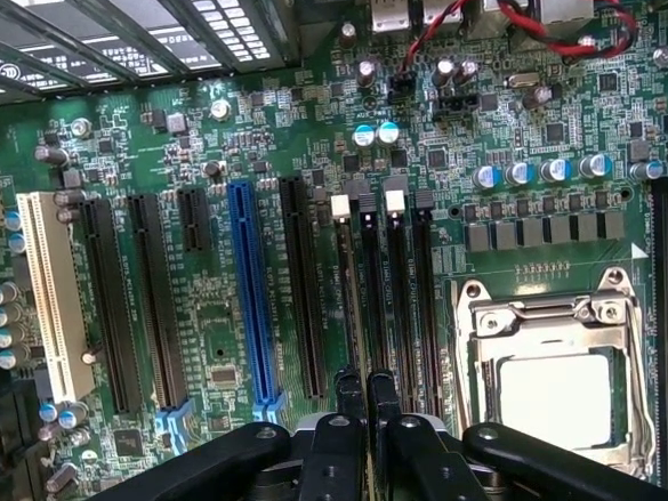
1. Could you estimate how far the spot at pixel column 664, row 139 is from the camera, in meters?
0.173 meters
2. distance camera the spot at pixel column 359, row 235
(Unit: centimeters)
17.8 centimeters
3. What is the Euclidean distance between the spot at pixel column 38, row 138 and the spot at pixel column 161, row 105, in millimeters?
54 millimeters
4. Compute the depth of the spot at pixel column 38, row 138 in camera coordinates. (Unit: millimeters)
182 millimeters
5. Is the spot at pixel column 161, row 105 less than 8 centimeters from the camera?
No
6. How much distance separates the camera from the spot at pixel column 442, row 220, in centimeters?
17.9 centimeters
